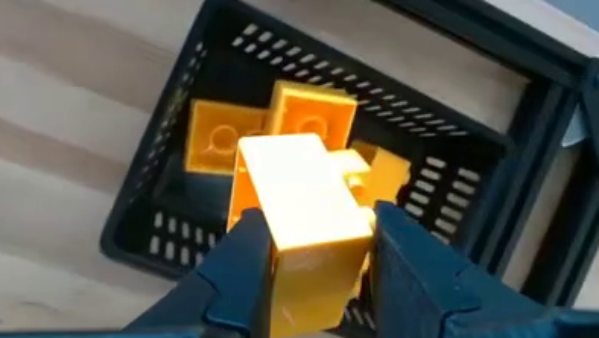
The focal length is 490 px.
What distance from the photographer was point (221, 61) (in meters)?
0.24

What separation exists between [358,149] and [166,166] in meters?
0.10

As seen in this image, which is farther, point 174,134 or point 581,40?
point 581,40

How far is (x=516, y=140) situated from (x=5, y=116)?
26.7 cm

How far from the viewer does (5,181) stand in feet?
0.73

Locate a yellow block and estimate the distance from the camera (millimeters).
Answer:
[303, 197], 101 millimeters

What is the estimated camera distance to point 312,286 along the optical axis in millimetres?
99

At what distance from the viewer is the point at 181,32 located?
23.4cm

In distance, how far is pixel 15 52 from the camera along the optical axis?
21.4cm

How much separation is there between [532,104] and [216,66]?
0.18 m

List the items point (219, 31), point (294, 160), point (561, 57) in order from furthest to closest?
point (561, 57)
point (219, 31)
point (294, 160)

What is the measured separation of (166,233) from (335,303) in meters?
0.14

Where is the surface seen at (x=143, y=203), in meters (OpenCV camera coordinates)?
(-0.076, 0.016, 0.236)

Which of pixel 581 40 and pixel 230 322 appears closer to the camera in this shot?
pixel 230 322

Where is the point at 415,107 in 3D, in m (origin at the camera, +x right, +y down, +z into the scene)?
(0.052, -0.028, 0.224)

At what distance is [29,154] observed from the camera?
22.4cm

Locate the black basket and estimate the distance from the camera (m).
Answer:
(171, 241), 0.218 m

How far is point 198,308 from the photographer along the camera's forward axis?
0.210 ft

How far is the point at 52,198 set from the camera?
0.23 meters
